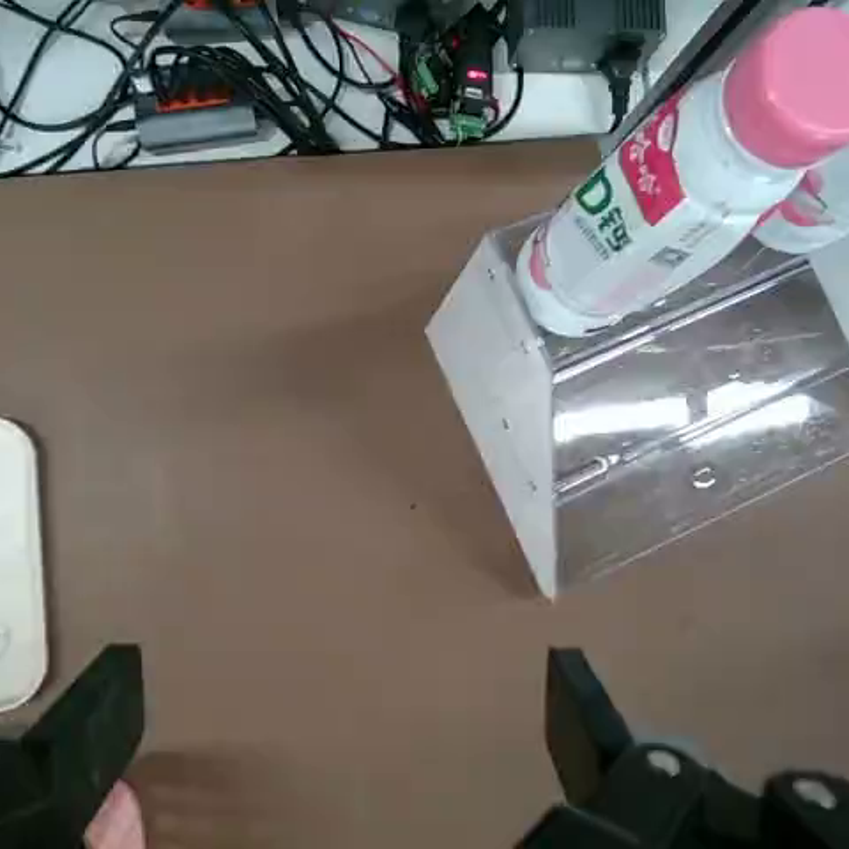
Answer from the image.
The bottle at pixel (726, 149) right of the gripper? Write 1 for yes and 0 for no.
1
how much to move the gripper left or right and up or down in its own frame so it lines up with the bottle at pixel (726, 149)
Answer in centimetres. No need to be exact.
To line the gripper up with the bottle at pixel (726, 149) in its own frame, it should move 11 cm to the right and 13 cm up.
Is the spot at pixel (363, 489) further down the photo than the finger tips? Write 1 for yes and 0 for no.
0.
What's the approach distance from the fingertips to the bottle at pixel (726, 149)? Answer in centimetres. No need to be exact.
The approach depth from the fingertips to the bottle at pixel (726, 149) is about 7 cm.
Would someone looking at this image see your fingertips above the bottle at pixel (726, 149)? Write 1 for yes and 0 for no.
0.
